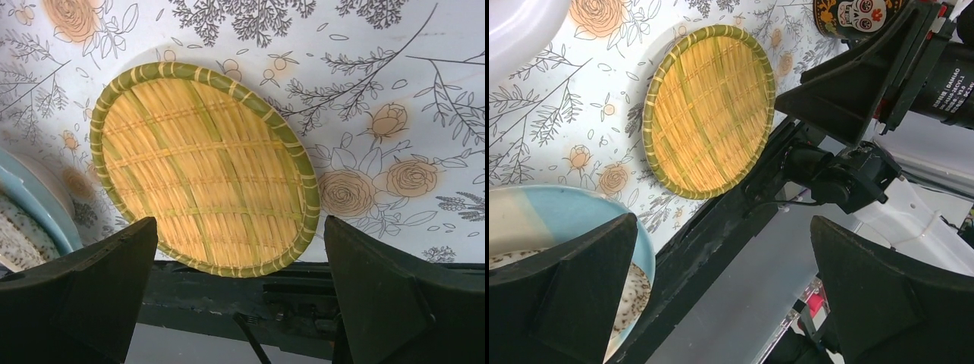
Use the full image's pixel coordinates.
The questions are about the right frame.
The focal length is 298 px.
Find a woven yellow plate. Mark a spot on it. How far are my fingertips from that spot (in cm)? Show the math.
Where the fingertips would meet: at (723, 220), depth ≈ 14.9 cm
Woven yellow plate: at (709, 110), depth ≈ 31.4 cm
Forward = object depth − fingertip depth = 31.4 − 14.9 = 16.5 cm
Right of the fingertips ≈ -1.6 cm
Down from the fingertips ≈ -9.6 cm
Straight-line distance = √(forward² + right² + down²) = √(16.5² + (-1.6)² + (-9.6)²) = 19.2 cm
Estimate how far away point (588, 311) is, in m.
0.10
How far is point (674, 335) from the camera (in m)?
0.44
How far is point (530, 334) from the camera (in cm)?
7.0
